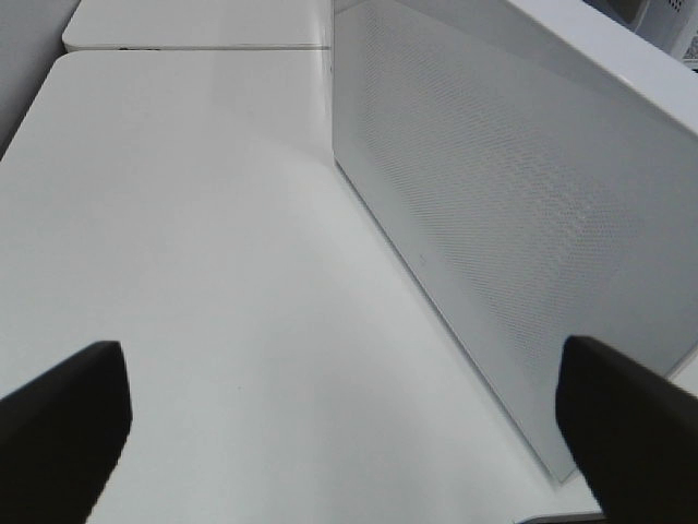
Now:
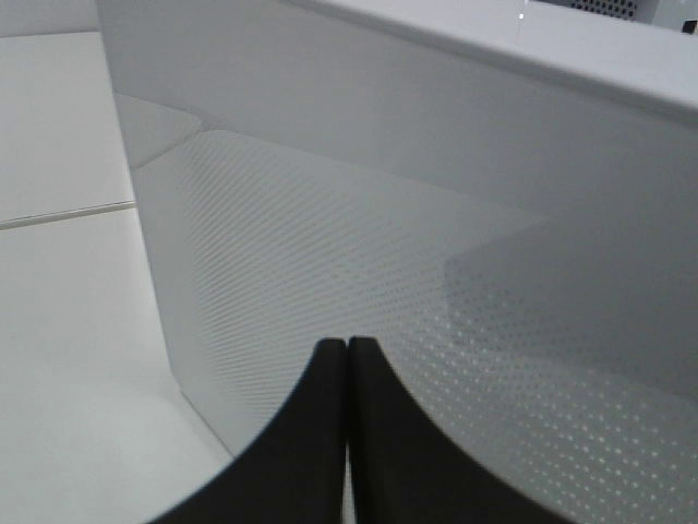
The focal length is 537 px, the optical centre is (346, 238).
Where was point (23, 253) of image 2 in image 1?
[246, 68]
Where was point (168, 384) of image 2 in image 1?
[327, 158]
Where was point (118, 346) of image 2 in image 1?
[300, 133]
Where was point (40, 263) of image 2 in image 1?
[256, 76]
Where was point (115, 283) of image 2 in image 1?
[301, 96]
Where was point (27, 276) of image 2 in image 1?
[249, 83]
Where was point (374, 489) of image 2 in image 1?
on the gripper
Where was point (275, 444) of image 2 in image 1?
on the gripper
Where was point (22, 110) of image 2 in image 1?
out of view
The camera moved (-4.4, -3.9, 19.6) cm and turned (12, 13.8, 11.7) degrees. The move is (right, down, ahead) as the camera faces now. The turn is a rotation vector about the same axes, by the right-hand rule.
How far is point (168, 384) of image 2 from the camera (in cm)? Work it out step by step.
Match in image 1: (327, 158)
Lens distortion: small
Corrected for the turn = (327, 158) rotated by (-12, -13.8, -11.7) degrees = (190, 289)
Parallax in y = 289 - 384 = -95 px
Pixels from centre = 289 - 238 = 51 px
Depth = (focal length * move down - pixels from centre * move ahead) / parallax = (537 * (-3.9) - 51 * 19.6) / (-95) = (-2094.3 - 999.6) / (-95) = -3093.9 / (-95) = 32.6 cm
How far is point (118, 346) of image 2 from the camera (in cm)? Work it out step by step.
Match in image 1: (300, 133)
Lens distortion: small
Corrected for the turn = (300, 133) rotated by (-12, -13.8, -11.7) degrees = (157, 269)
Parallax in y = 269 - 346 = -77 px
Pixels from centre = 269 - 238 = 31 px
Depth = (focal length * move down - pixels from centre * move ahead) / parallax = (537 * (-3.9) - 31 * 19.6) / (-77) = (-2094.3 - 607.6) / (-77) = -2701.9 / (-77) = 35.1 cm
